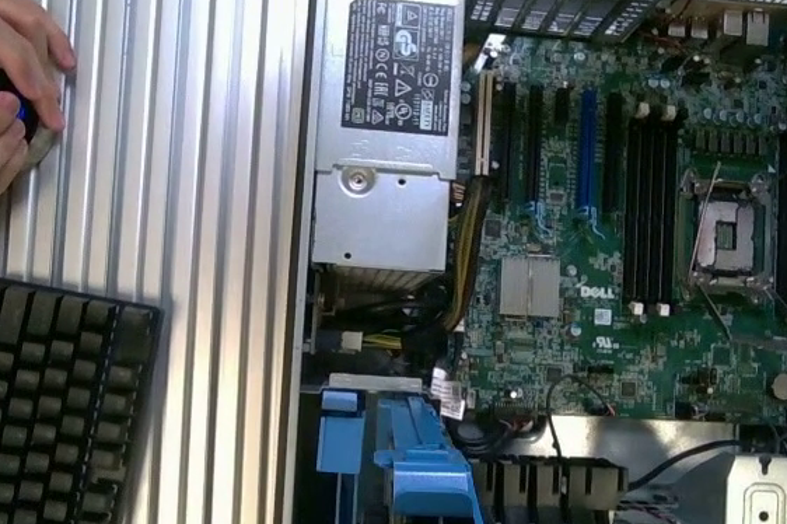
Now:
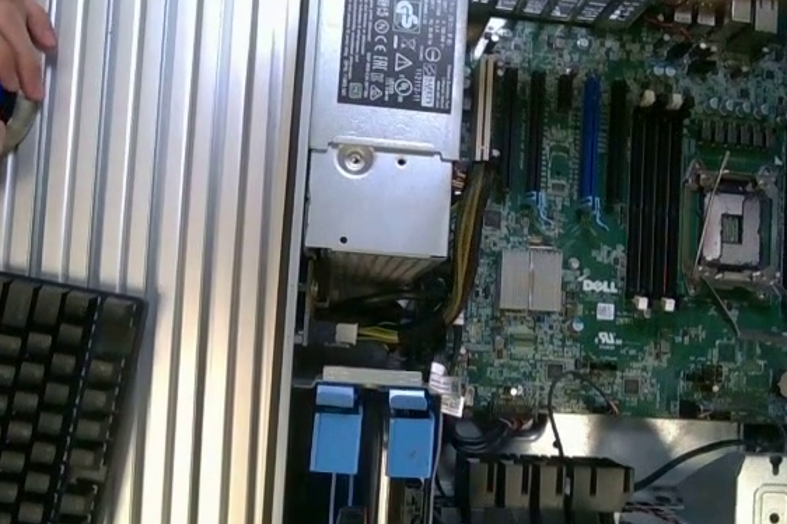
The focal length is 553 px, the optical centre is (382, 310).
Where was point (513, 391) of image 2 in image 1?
[513, 394]
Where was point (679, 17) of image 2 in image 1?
[673, 31]
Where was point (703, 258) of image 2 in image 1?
[698, 264]
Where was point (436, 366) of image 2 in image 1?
[437, 371]
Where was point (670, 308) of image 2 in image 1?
[665, 313]
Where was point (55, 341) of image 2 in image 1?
[76, 348]
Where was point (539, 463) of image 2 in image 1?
[537, 463]
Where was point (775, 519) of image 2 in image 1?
[764, 516]
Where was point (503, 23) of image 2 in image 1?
[502, 39]
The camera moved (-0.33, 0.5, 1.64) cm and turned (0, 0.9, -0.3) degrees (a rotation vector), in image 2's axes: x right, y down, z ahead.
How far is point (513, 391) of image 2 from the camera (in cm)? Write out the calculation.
Same point in image 1: (513, 394)
Lens distortion: small
With the camera's turn undone = (513, 394) rotated by (0, -0.9, 0.3) degrees = (503, 394)
Shift in x = 503 - 513 = -10 px
Pixels from centre = 503 - 382 = 121 px
Depth = (focal length * move right - pixels from centre * move ahead) / shift = (553 * (-0.33) - 121 * 1.64) / (-10) = (-182.49 - 198.44) / (-10) = -380.93 / (-10) = 38.1 cm
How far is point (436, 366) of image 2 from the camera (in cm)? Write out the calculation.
Same point in image 1: (437, 371)
Lens distortion: small
With the camera's turn undone = (437, 371) rotated by (0, -0.9, 0.3) degrees = (428, 371)
Shift in x = 428 - 436 = -8 px, too small to triangulate
Estimated depth: about 32.5 cm
